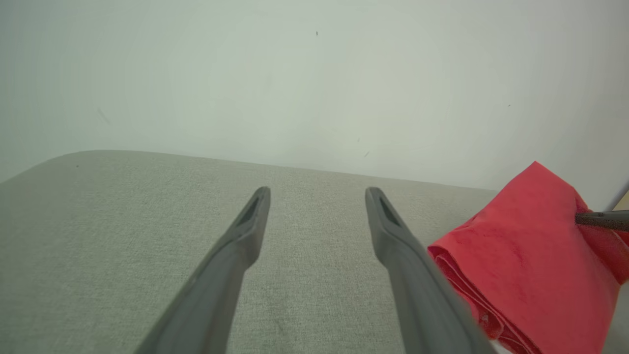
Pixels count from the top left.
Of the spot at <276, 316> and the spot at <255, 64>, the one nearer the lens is the spot at <276, 316>.
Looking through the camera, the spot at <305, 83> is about 51.0cm away.
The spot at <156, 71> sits 45.1cm from the camera.
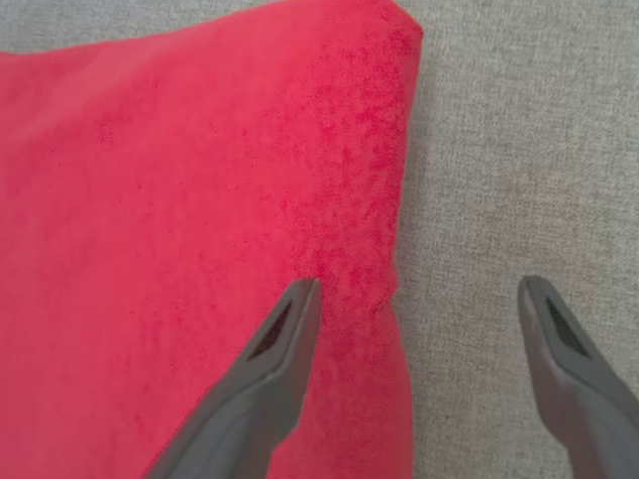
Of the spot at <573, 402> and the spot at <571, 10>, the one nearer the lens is the spot at <573, 402>.
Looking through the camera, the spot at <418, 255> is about 14.2cm away.
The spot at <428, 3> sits 15.3cm from the camera.
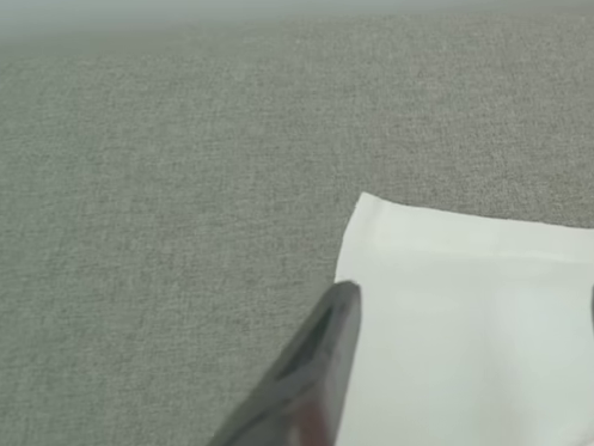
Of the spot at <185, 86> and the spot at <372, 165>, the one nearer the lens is the spot at <372, 165>.
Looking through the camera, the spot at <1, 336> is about 22.2cm away.
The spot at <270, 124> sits 24.8cm from the camera.
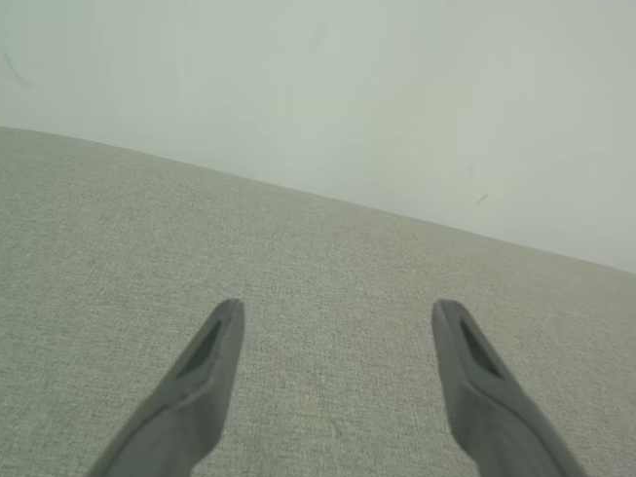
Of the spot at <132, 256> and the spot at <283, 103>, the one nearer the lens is the spot at <132, 256>.
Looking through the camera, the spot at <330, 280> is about 31.8cm away.
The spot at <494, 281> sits 38.3cm from the camera.
